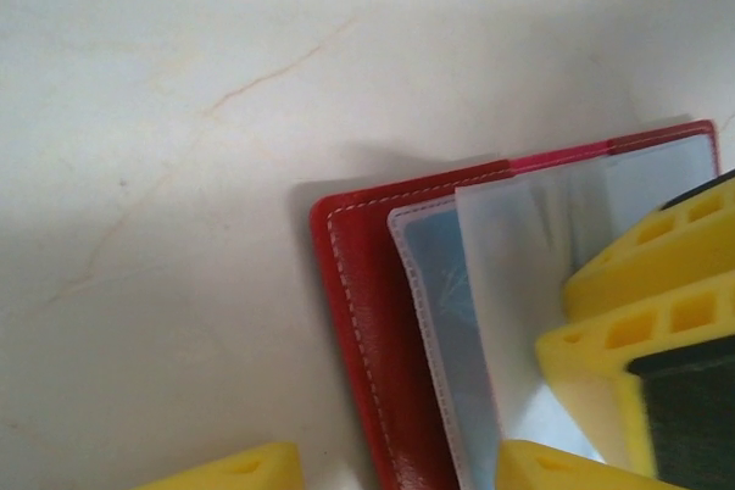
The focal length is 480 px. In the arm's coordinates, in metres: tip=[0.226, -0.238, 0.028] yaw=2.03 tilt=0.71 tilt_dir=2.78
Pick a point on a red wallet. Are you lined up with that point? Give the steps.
Red wallet: at (372, 307)
Where the gripper would land, going straight down: (371, 448)
Offset right in the picture ≈ 0.000 m
Offset up in the picture ≈ 0.031 m
Picture right, in the arm's axes = (cos(yaw), sin(yaw)) = (cos(2.03), sin(2.03)) = (-0.443, 0.896)
Picture up, in the arm's axes = (-sin(yaw), cos(yaw)) = (-0.896, -0.443)
Move = offset right × picture right + offset up × picture up = 0.000 × (-0.443, 0.896) + 0.031 × (-0.896, -0.443) = (-0.028, -0.014) m
Goal = tip + move = (0.226, -0.238) + (-0.028, -0.014) = (0.198, -0.252) m
Length of the move = √((-0.028)² + (-0.014)²) = 0.031 m
Lined up (within 0.02 m)? 0.031 ≥ 0.02, so no
